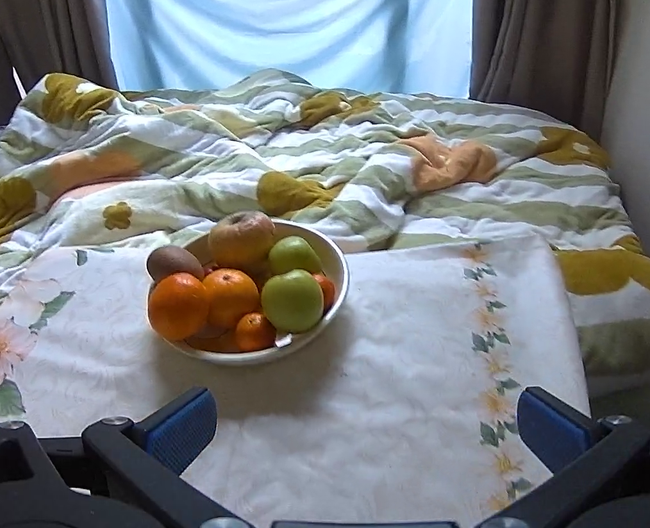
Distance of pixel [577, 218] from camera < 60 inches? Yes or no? yes
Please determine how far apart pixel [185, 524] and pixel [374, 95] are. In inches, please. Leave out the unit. 52.4
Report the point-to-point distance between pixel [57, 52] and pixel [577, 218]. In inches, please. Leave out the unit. 65.3
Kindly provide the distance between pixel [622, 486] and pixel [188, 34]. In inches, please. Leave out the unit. 69.7
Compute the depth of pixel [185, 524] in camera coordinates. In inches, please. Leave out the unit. 2.3
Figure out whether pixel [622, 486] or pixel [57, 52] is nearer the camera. pixel [622, 486]
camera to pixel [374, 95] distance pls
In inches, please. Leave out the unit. 50.3
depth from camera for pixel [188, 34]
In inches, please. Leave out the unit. 59.7
